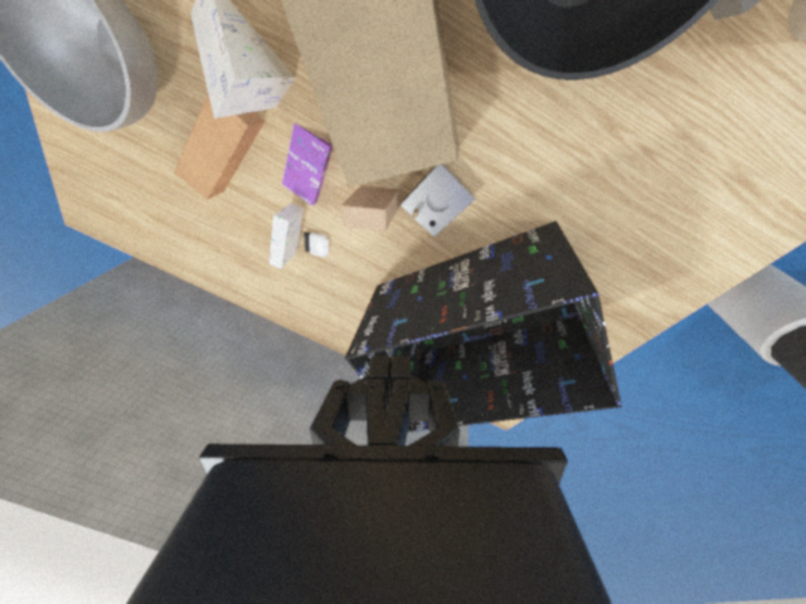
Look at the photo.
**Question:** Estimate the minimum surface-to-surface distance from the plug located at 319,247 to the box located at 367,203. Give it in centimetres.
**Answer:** roughly 7.3cm

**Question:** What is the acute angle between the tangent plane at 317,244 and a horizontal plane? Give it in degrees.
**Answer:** roughly 2 deg

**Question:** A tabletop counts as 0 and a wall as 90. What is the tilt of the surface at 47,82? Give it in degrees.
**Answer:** roughly 82 deg

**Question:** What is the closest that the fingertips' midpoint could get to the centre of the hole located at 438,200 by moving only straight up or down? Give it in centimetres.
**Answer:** roughly 0.6cm

